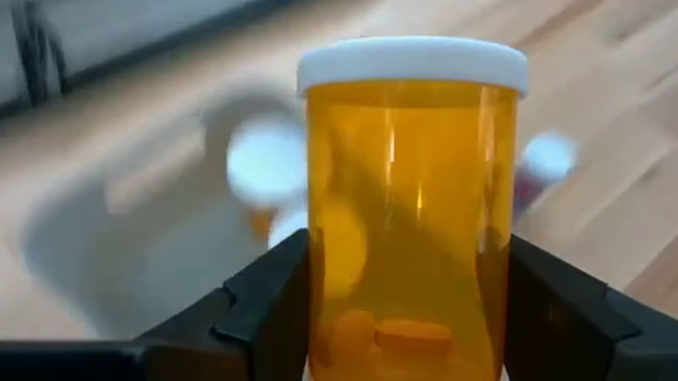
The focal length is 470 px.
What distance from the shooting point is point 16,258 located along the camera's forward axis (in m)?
0.280

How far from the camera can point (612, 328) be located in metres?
0.061

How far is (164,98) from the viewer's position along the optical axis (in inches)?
13.36

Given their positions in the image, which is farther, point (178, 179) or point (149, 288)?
point (178, 179)

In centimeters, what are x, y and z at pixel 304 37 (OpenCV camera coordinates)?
(-2.8, -12.5, 37.6)

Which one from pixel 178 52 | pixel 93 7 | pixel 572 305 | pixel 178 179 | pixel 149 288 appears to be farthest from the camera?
pixel 93 7

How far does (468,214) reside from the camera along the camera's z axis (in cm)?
7.5

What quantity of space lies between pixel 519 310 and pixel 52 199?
0.302 m

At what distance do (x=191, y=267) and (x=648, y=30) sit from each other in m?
0.443

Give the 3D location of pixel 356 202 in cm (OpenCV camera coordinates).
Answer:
(0.3, 0.2, 7.8)

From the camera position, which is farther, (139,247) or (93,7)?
(93,7)

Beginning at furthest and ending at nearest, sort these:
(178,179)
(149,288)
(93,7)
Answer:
(93,7), (178,179), (149,288)

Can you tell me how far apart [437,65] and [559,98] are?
34.1 centimetres

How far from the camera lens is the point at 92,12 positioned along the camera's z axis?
1.289ft

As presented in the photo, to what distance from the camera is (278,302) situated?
2.88 inches

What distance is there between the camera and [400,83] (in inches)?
2.86

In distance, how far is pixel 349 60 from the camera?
2.99 inches

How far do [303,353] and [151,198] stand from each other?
0.240 metres

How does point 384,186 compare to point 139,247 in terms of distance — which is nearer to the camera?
point 384,186

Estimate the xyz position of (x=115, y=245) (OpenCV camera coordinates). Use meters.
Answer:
(-0.134, 0.033, 0.287)

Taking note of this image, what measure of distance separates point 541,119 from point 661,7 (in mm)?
212

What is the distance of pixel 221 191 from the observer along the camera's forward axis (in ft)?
1.011
